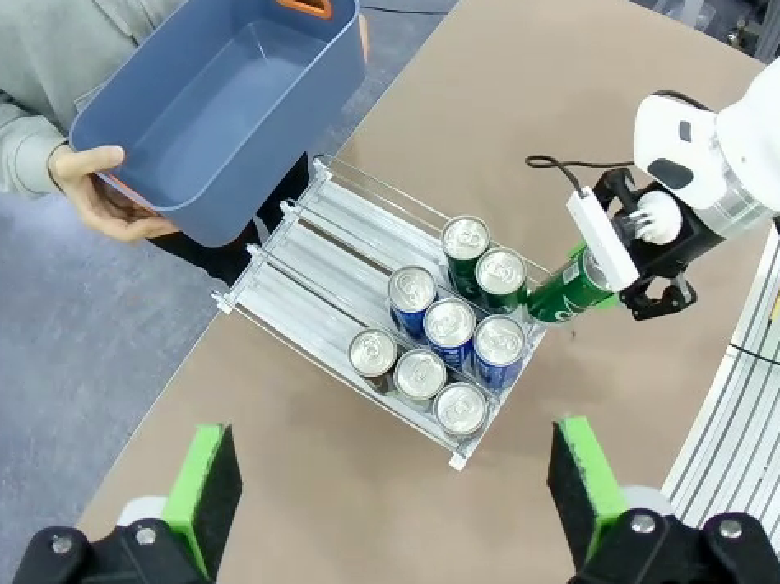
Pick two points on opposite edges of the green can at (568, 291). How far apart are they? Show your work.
Actual span ≈ 4.6 cm
Edges: (554, 275), (584, 310)
Apparent span = √((584 - 554)² + (310 - 275)²) = 46 px
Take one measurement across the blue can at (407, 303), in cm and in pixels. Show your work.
Actual span ≈ 4.1 cm
Edges: (390, 303), (431, 303)
Apparent span = 431 - 390 = 41 px
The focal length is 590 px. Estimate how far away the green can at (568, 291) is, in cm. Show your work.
Distance = focal length × actual span / apparent span = 590 × 4.6 / 46 = 59.0 cm
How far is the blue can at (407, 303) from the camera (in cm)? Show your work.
Distance = focal length × actual span / apparent span = 590 × 4.1 / 41 = 59.0 cm
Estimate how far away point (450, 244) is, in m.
0.600
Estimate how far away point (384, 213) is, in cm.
78.7
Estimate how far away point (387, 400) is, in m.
0.687
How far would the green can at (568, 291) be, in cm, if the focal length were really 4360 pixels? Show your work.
Distance = focal length × actual span / apparent span = 4360 × 4.6 / 46 = 436.0 cm
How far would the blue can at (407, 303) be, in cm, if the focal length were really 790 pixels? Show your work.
Distance = focal length × actual span / apparent span = 790 × 4.1 / 41 = 79.0 cm
